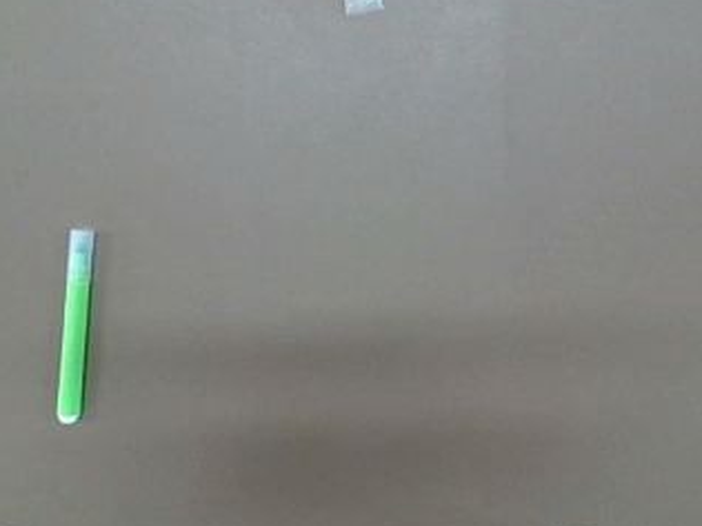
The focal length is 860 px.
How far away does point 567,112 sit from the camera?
1.821ft

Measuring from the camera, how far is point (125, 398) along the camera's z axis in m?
0.59

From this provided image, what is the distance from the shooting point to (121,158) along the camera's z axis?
56.9cm

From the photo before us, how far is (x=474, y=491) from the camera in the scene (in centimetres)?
59.6

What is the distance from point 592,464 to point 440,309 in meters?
0.15

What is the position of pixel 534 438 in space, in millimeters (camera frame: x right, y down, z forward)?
(125, 119, 591)

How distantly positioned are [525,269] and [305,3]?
22.6cm

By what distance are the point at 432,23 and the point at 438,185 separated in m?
0.10

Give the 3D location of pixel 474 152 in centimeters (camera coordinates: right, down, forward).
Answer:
(8.1, -7.3, 56.4)

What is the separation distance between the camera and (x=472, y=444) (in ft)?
1.94

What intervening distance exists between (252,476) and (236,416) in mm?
44

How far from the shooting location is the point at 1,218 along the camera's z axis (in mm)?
576

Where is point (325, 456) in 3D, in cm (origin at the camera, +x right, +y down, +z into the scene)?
(-1.7, 13.2, 59.6)

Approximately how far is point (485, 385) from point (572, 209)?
131mm

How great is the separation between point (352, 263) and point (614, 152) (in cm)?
18.7

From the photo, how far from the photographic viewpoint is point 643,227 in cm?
56.7

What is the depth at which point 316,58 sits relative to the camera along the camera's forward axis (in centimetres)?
55.5

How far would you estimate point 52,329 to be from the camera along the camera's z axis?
1.929 ft
